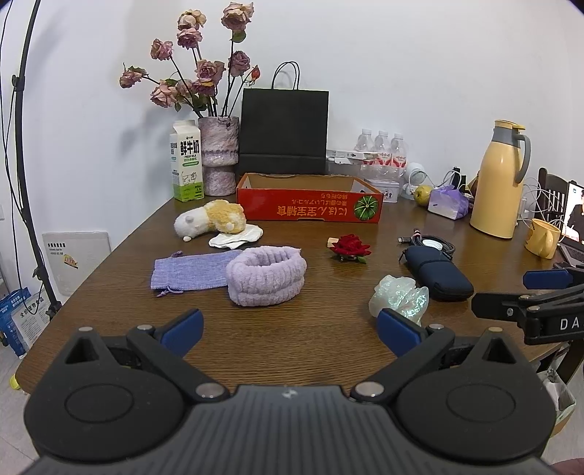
<question>Find the distance between the milk carton at (187, 161) and the navy case at (438, 272). I need it in centimetres.</question>
<answer>66.4</answer>
<question>Hey, which is nearer the camera, the navy case or the plush toy?</question>
<answer>navy case</answer>
<question>How far is it from the red cardboard box at (310, 208) over to the purple pouch at (189, 272) in centimetres?</question>
<answer>31.2</answer>
<question>farther from camera: the purple pouch or the purple fluffy headband?</question>
<answer>purple pouch</answer>
<question>Measured side to side, is the purple fluffy headband larger than 4 centimetres?</question>
<answer>Yep</answer>
